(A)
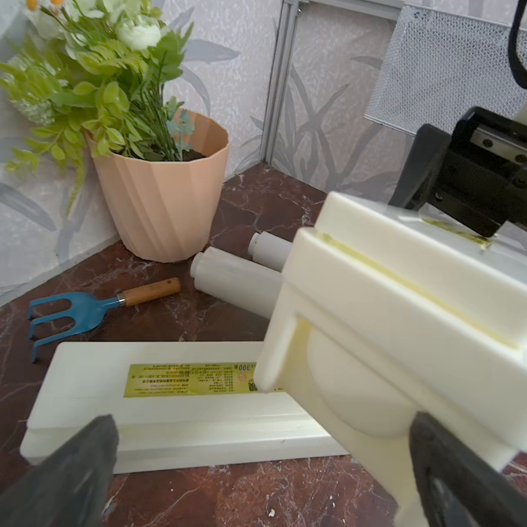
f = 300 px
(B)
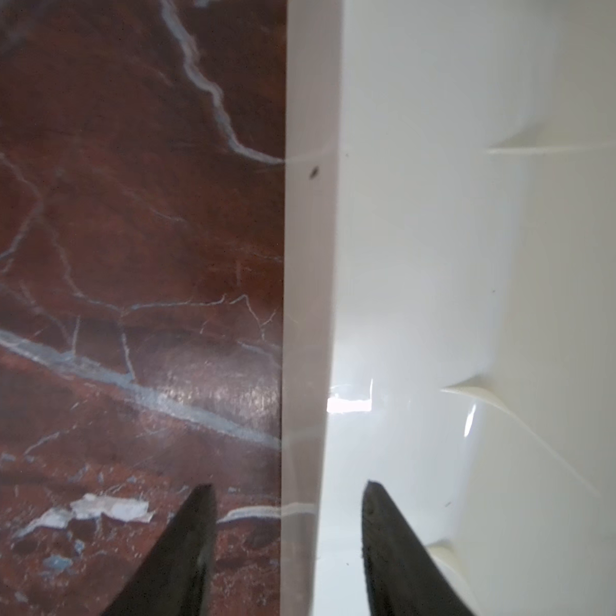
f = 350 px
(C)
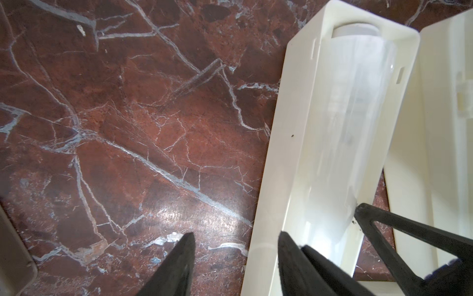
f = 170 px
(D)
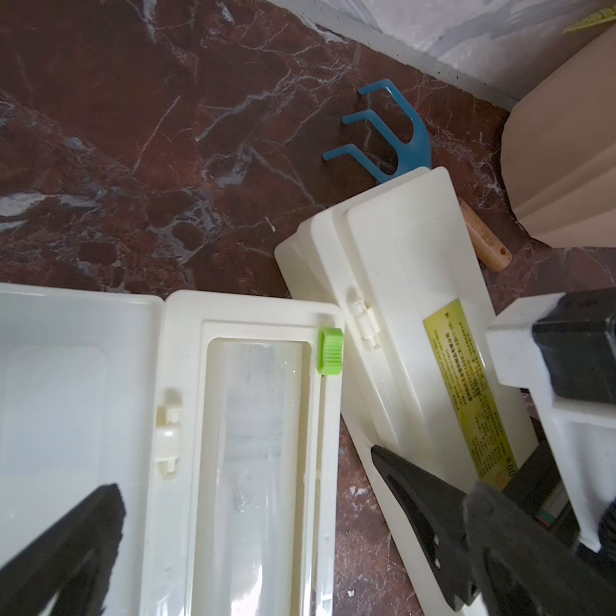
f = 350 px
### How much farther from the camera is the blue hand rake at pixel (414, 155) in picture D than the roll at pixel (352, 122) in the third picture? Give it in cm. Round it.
15

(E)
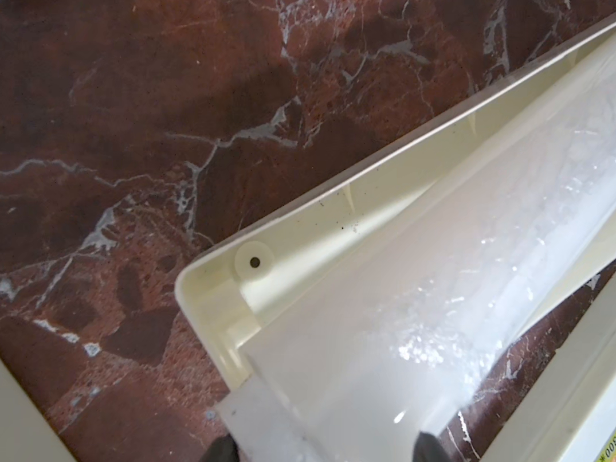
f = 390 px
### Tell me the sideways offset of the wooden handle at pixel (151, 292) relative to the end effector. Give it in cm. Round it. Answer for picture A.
left by 16

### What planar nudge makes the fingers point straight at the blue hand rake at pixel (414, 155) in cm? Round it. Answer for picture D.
right by 10 and up by 6

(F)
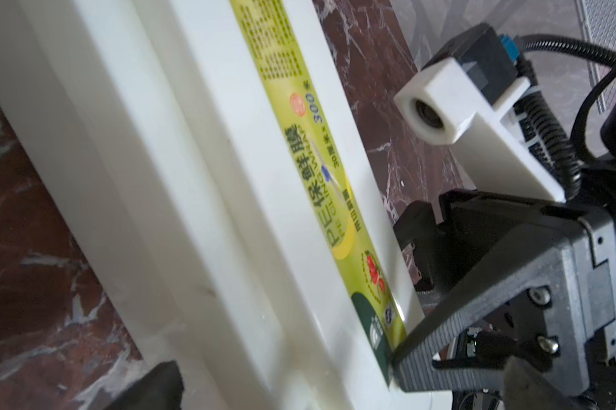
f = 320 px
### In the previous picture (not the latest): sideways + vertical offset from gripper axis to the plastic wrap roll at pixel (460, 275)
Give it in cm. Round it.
right by 4 and up by 3

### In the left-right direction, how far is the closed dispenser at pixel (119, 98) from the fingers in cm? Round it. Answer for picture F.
left by 5

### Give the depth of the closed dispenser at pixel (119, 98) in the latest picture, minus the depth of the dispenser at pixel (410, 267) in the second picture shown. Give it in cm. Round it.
-5

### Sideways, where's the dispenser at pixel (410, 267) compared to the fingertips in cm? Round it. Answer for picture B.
right by 5

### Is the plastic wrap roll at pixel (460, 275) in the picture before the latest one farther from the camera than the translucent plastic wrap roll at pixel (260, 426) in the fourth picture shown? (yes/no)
No

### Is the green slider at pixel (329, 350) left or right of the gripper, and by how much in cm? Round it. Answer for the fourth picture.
right by 2

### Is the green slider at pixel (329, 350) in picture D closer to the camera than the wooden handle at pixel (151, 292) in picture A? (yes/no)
Yes

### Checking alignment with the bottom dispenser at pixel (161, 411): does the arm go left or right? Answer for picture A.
left

